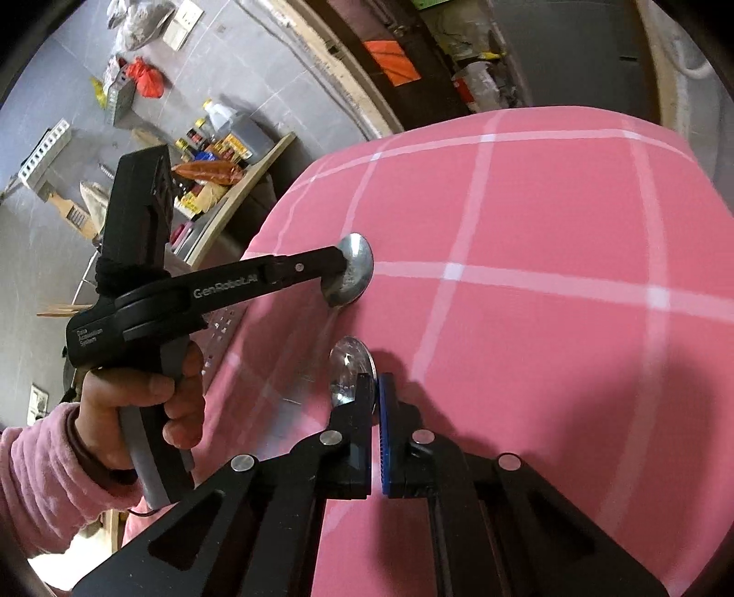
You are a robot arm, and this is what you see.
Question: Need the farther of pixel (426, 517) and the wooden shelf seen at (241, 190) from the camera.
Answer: wooden shelf seen at (241, 190)

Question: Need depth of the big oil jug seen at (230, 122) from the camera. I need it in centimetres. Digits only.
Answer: 55.1

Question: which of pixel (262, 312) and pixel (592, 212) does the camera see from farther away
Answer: pixel (262, 312)

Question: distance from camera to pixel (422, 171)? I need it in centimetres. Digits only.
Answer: 18.0

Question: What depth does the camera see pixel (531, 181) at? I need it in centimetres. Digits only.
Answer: 12.4

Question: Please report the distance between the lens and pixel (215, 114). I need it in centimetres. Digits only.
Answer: 54.1

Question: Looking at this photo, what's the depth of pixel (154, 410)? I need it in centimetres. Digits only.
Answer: 11.0

